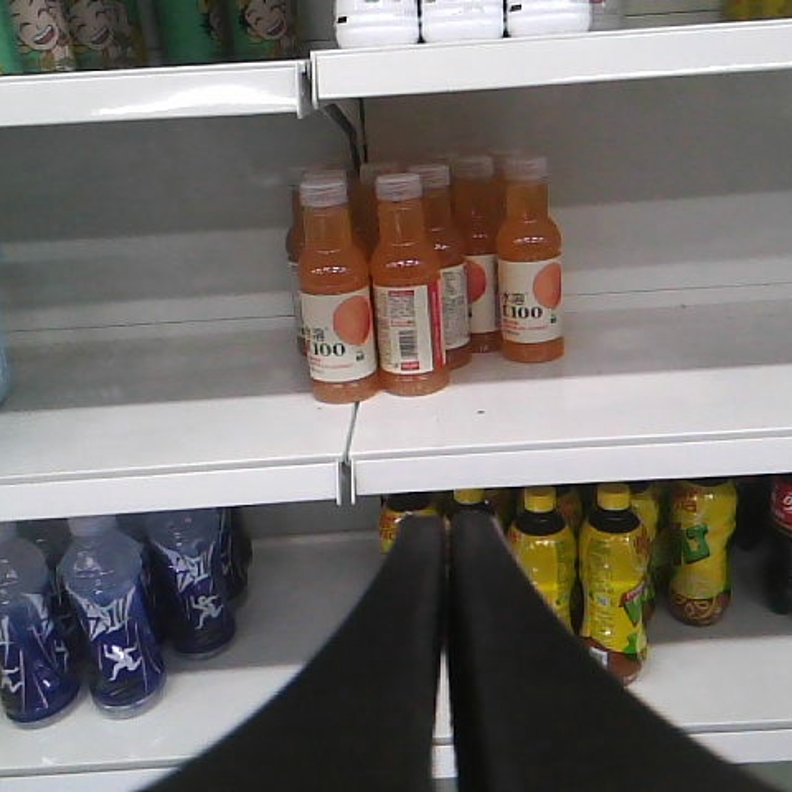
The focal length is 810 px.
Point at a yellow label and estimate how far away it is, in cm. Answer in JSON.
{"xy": [616, 560], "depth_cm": 75.7}
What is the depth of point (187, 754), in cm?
76.4
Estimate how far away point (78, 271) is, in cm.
94.3
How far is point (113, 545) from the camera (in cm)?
76.8
